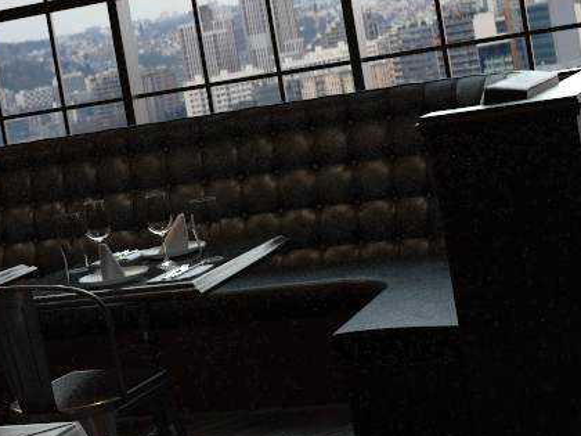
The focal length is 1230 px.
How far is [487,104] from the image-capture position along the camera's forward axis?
3.65 metres

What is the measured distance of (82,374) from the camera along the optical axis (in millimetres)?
4152

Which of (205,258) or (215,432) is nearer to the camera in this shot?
(205,258)

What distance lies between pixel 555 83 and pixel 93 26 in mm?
2925

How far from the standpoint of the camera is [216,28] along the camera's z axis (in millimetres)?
6076

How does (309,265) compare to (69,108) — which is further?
(69,108)

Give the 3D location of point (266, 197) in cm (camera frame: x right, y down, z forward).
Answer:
(-11, -9, 545)

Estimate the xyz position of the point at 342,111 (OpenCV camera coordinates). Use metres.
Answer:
(0.23, -0.47, 5.33)

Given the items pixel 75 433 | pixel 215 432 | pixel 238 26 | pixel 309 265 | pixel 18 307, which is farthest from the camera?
pixel 238 26

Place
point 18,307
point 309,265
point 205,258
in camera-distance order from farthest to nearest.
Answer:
point 309,265
point 205,258
point 18,307

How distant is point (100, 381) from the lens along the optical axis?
4.01 meters

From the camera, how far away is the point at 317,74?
5937mm

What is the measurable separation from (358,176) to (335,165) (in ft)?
0.40

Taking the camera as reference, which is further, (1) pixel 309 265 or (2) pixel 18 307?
(1) pixel 309 265

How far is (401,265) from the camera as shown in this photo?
4.91 metres

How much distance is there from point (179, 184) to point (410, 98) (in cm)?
116

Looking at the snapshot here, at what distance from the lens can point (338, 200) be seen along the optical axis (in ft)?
17.5

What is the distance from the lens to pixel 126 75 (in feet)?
20.3

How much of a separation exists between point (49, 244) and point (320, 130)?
145 cm

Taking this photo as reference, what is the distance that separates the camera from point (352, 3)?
5.74m

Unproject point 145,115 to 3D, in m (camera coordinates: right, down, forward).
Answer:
(-0.74, -0.53, 6.29)

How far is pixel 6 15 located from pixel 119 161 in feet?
4.24

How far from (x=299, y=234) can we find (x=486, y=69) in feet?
3.89
